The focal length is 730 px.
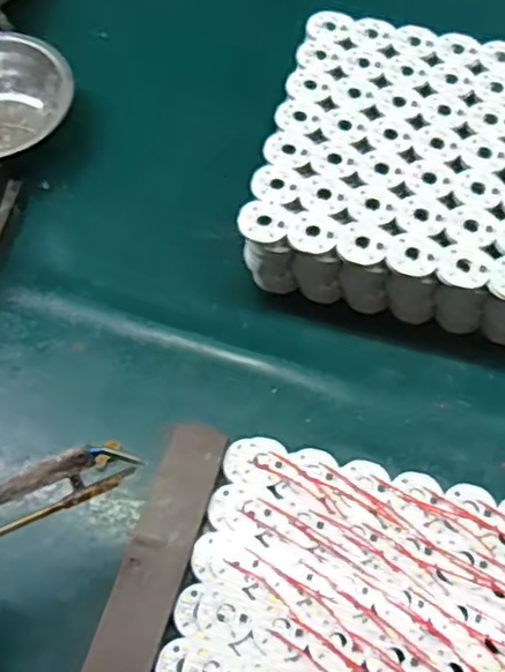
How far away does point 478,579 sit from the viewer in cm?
40.2

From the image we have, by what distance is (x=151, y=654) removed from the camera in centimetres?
37.0

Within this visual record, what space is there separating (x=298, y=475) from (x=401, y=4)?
18.93 inches

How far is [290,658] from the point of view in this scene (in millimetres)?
374

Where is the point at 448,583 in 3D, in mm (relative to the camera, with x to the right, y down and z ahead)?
(108, 137, 399)

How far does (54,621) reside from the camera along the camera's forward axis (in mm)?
394

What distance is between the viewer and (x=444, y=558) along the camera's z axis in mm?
406

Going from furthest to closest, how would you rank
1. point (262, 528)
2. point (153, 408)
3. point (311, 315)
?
point (311, 315) > point (153, 408) > point (262, 528)

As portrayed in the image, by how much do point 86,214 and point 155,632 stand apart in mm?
312

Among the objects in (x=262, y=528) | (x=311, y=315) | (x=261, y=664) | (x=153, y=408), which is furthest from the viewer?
(x=311, y=315)

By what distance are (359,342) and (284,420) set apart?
7.9cm

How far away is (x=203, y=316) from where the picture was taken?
50.4 centimetres

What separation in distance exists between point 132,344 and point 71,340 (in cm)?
4.2

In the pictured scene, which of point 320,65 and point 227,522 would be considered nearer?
point 227,522

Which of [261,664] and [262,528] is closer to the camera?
[261,664]

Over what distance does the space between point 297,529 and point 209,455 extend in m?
0.067

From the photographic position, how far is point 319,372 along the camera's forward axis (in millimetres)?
482

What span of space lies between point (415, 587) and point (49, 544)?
0.691 feet

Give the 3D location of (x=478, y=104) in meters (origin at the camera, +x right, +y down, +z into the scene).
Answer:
(0.151, -0.154, 0.514)

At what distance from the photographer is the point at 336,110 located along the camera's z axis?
0.507 m

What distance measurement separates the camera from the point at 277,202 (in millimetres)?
466

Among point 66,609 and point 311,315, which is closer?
point 66,609

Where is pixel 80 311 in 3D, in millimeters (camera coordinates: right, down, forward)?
(-119, -17, 499)
